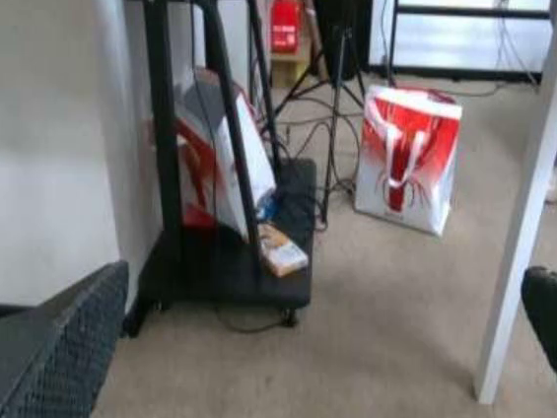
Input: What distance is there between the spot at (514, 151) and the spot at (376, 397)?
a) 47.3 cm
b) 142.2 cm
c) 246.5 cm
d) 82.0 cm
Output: b
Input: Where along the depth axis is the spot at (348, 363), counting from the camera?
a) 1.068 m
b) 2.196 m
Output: a
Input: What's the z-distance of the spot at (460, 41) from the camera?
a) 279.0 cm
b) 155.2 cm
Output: a
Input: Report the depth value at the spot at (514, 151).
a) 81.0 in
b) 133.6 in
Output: a
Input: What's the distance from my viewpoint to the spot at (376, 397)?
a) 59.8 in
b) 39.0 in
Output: b
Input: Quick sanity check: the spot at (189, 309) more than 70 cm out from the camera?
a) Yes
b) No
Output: a
